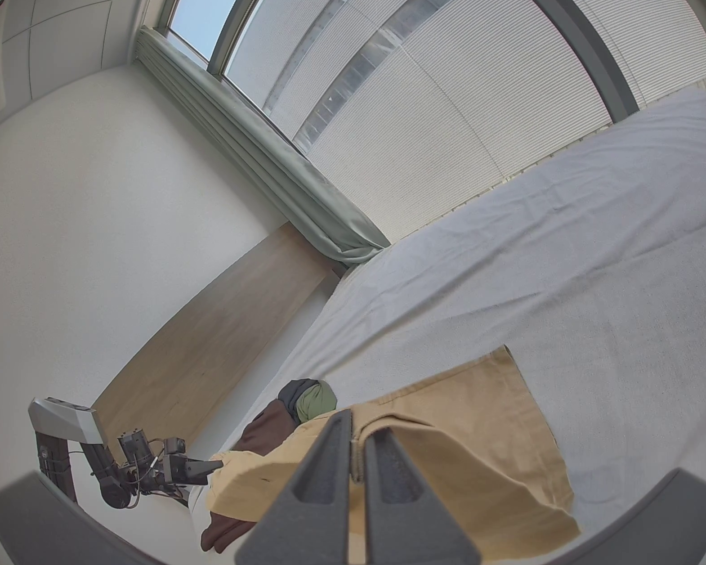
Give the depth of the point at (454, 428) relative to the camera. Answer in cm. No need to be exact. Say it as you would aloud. twenty-five centimetres
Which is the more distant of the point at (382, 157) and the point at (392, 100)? the point at (382, 157)
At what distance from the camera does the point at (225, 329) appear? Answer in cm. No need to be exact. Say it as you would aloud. ninety-four centimetres
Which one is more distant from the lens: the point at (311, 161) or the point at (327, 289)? the point at (327, 289)
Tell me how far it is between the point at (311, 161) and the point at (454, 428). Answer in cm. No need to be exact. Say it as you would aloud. one hundred thirty-seven centimetres
